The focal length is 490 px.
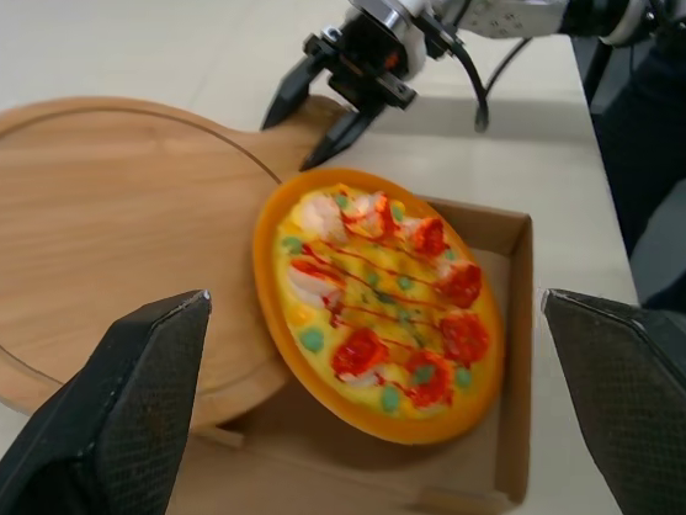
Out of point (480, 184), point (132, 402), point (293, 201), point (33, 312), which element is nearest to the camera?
point (132, 402)

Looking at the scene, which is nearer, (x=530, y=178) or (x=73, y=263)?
(x=73, y=263)

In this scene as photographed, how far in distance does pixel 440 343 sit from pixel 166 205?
167 mm

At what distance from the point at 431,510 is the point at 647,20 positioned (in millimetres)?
356

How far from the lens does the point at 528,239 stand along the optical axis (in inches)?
12.58

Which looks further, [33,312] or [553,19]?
[553,19]

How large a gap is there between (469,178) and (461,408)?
21.7 cm

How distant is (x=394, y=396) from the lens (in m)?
0.237

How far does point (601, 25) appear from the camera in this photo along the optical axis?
13.89 inches

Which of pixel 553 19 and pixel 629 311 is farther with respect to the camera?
pixel 553 19

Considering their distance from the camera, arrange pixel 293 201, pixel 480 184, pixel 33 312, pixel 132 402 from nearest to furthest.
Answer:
pixel 132 402, pixel 33 312, pixel 293 201, pixel 480 184

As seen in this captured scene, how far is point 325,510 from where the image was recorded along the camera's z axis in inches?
9.98

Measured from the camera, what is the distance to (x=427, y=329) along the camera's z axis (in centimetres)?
26.4

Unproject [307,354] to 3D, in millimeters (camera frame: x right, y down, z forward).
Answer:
(-17, 46, 233)

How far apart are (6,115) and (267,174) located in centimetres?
14.2

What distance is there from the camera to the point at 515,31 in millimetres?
369

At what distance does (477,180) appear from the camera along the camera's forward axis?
0.404 meters

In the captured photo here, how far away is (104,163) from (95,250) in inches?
2.19

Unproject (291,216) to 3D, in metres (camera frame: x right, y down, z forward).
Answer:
(-0.028, -0.023, 0.268)

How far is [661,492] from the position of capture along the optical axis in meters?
0.067

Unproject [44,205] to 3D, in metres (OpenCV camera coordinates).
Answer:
(-0.142, -0.025, 0.227)

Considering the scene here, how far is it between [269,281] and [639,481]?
7.48 inches

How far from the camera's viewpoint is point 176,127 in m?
0.289
